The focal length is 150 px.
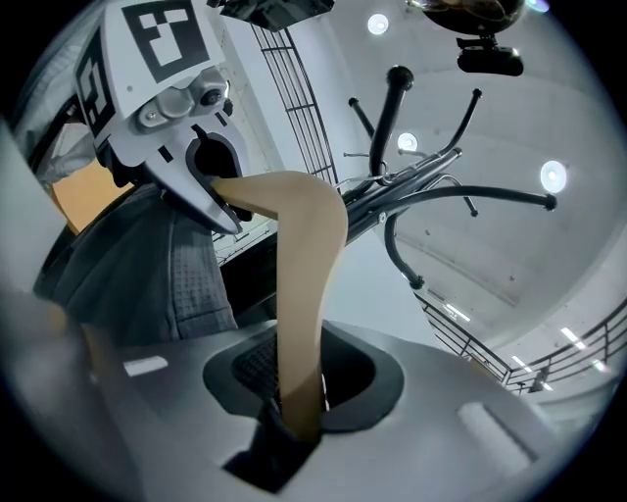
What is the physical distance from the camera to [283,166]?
131.55 inches

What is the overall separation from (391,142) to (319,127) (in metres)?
2.117

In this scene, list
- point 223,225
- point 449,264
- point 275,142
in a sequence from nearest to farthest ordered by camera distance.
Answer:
point 223,225 → point 275,142 → point 449,264

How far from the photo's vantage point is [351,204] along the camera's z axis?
15.4 cm

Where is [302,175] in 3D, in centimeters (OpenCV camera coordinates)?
(-0.8, -5.7, 10.9)

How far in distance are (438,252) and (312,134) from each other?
5484mm

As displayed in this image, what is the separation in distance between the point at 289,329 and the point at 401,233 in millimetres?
6422

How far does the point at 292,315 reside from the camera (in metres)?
0.085

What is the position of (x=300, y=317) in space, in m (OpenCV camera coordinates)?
(-0.008, 0.042, 0.086)

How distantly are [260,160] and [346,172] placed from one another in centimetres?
248.8

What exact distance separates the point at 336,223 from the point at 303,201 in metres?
0.029

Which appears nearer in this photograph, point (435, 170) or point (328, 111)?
point (435, 170)

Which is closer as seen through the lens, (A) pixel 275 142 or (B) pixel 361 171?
(A) pixel 275 142

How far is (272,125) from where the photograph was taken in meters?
2.752

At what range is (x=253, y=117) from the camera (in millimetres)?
2765

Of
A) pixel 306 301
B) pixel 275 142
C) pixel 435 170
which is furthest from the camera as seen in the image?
pixel 275 142

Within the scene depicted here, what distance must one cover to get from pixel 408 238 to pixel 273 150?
5512mm

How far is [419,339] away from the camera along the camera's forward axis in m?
1.600

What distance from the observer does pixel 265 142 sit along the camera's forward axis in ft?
10.448

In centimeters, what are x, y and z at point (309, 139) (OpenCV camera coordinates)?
(-8.9, -269.9, 319.3)

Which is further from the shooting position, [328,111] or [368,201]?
[328,111]

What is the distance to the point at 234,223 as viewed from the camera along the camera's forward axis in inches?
5.54

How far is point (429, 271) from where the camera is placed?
472.5 centimetres
